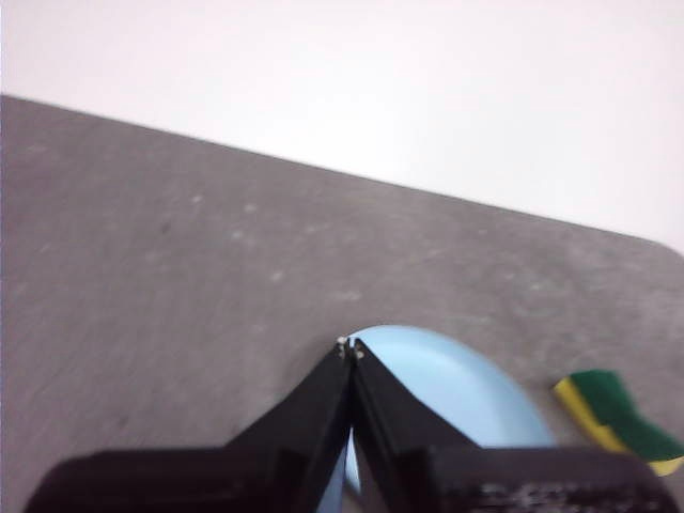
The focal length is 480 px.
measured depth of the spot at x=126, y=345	375 millimetres
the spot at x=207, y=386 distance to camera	367 millimetres
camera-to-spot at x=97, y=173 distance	580 millimetres
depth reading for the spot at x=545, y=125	885 millimetres
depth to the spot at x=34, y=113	660 millimetres
